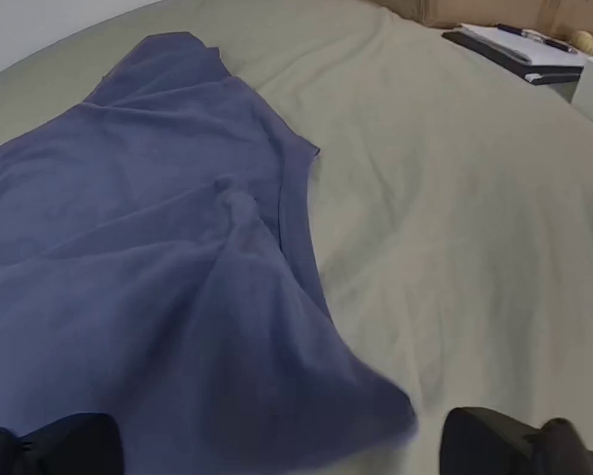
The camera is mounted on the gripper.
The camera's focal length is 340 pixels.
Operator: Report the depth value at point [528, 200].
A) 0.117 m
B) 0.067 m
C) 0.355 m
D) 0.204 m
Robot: D)
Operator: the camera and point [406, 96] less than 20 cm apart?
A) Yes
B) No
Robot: B)
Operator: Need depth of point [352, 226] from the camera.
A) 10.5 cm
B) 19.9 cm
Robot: B)
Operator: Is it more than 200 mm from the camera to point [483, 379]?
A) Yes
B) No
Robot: B)
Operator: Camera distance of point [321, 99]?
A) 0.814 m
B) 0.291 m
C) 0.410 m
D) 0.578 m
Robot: B)
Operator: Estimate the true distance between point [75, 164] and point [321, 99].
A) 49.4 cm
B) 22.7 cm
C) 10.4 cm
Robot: B)
